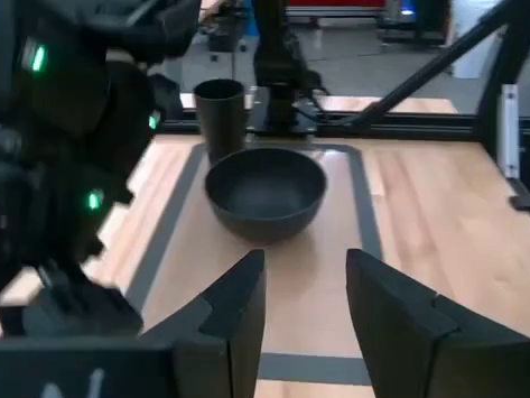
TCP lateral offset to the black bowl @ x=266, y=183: 1.0 inches left
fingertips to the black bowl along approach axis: 15.4 inches
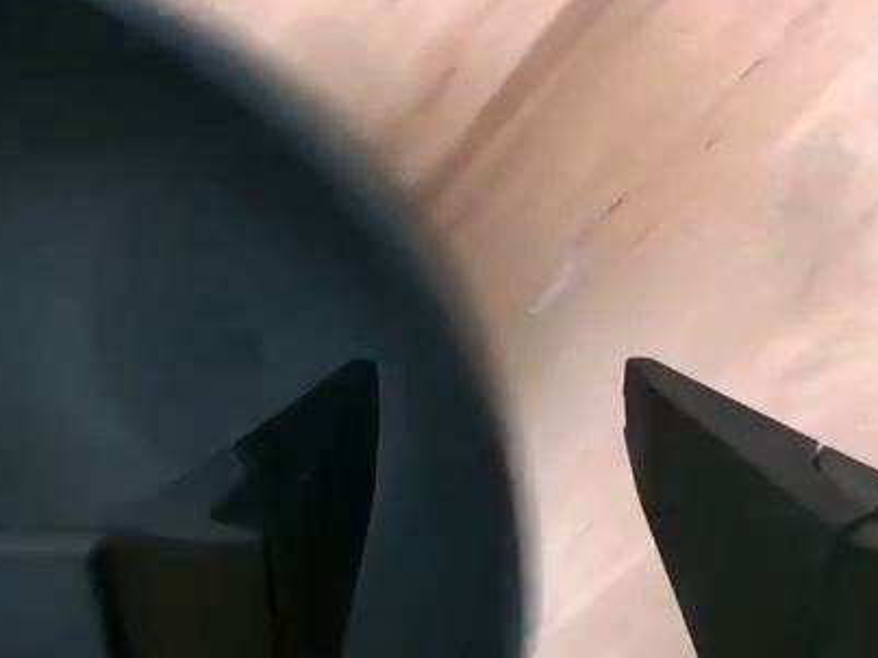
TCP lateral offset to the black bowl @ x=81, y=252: 3.7 inches left
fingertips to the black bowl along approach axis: 2.2 inches
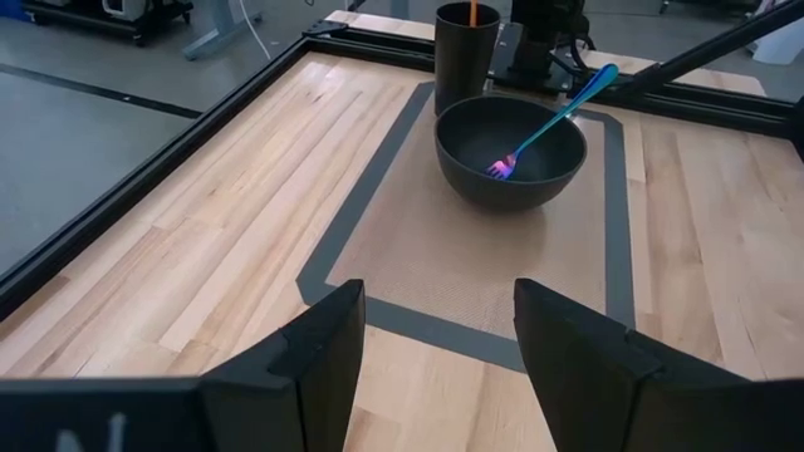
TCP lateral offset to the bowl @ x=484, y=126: 3.1 inches right
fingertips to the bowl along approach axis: 15.1 inches
